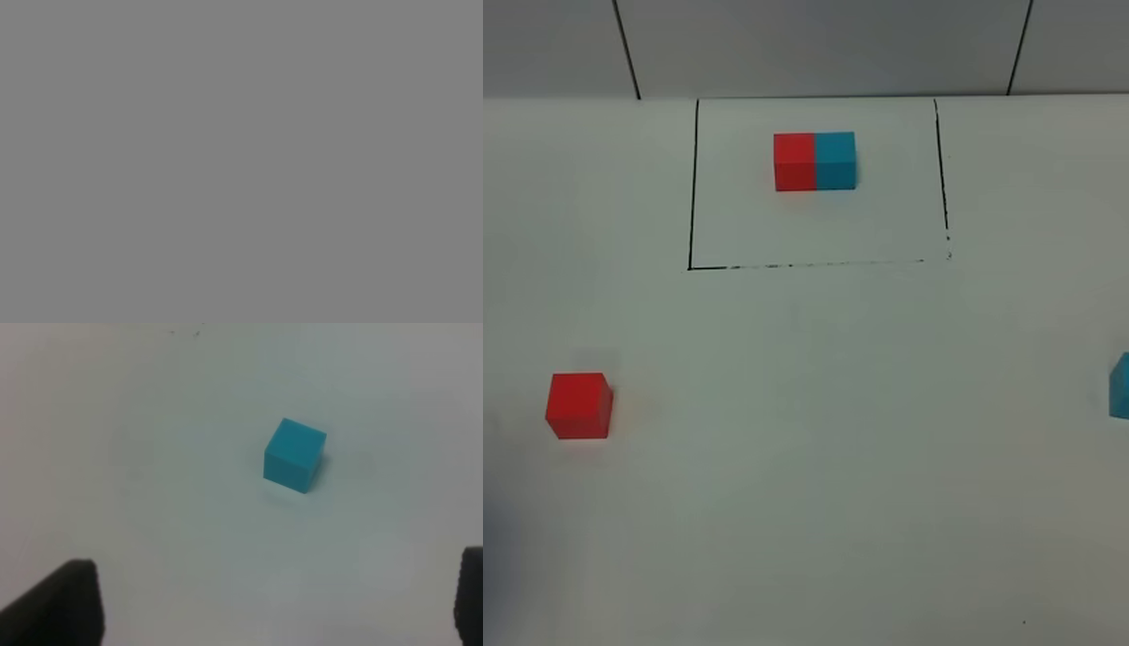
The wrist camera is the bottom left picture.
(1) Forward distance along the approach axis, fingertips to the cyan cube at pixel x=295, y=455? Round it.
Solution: 26 cm
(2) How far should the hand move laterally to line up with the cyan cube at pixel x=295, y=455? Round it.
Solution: 4 cm right
